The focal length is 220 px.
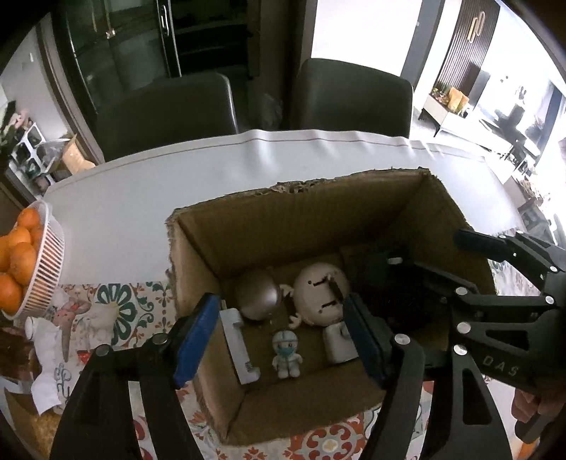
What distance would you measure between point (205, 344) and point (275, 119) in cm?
161.4

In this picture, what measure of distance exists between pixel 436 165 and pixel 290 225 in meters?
0.469

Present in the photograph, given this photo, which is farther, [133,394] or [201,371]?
[133,394]

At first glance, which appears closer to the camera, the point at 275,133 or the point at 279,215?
the point at 279,215

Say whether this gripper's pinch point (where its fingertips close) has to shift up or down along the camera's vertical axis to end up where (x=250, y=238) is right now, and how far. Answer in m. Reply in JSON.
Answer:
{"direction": "up", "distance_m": 0.037}

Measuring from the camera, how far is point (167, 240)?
0.289m

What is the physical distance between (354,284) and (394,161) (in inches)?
12.64

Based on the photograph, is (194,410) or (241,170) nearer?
(194,410)

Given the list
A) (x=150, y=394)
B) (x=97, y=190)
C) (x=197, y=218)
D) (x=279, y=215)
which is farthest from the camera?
(x=97, y=190)

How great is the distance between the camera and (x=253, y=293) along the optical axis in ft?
0.714

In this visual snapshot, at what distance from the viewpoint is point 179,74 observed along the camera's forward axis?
87.6 centimetres

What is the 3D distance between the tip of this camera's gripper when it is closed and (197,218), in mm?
76

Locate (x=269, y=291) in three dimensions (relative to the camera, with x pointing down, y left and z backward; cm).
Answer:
(5.2, 1.1, -21.9)

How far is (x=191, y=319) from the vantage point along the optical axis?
0.090m

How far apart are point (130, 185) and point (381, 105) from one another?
69.0 centimetres

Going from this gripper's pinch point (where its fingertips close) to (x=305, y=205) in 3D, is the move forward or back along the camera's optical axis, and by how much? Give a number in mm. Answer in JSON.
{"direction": "forward", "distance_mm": 33}

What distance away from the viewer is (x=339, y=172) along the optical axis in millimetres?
366

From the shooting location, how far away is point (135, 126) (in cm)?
37.4

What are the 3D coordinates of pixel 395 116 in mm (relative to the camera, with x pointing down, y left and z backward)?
(-391, -362, -532)

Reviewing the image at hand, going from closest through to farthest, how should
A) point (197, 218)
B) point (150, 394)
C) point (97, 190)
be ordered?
1. point (150, 394)
2. point (197, 218)
3. point (97, 190)

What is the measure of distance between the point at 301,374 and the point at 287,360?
0.034 m

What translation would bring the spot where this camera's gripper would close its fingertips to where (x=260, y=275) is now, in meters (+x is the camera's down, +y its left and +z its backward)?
(0.002, 0.021, -0.100)

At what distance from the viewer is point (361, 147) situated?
0.405 m

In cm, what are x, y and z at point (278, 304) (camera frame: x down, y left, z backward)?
(6.7, 0.2, -22.2)

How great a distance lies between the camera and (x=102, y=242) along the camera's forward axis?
0.921 ft

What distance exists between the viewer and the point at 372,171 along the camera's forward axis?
158 mm

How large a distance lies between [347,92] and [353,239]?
0.494m
